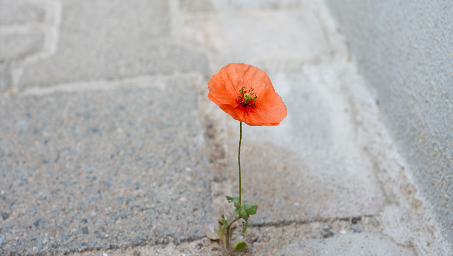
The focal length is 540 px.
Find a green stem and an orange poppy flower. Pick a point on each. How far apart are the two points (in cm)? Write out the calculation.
Green stem: pixel (239, 158), depth: about 37.4 cm
Orange poppy flower: pixel (246, 95), depth: about 34.9 cm
Difference in the image plane: about 4.2 cm
Depth difference = 37.4 - 34.9 = 2.5 cm
Straight-line distance = sqrt(difference in the image plane^2 + depth difference^2) = sqrt(4.2^2 + 2.5^2) = 4.9 cm
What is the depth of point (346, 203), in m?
0.440
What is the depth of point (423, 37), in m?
0.444
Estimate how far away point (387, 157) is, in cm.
47.1
